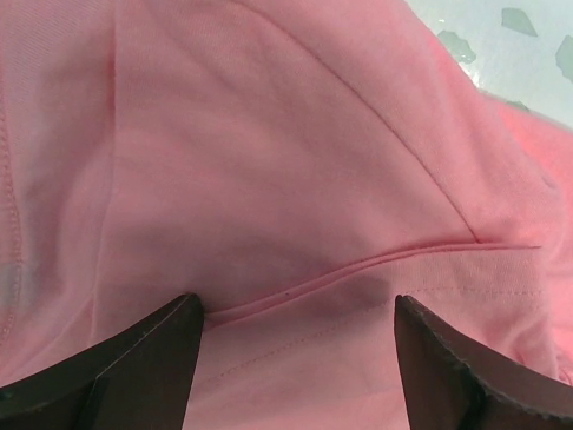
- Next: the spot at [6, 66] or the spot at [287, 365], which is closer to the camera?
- The spot at [6, 66]
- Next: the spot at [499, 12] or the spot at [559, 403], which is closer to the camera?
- The spot at [559, 403]
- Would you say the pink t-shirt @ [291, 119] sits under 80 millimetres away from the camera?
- No
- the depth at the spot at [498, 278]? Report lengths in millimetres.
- 155 millimetres
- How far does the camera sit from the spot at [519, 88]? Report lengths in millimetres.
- 150 millimetres
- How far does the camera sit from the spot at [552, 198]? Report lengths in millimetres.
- 152 millimetres
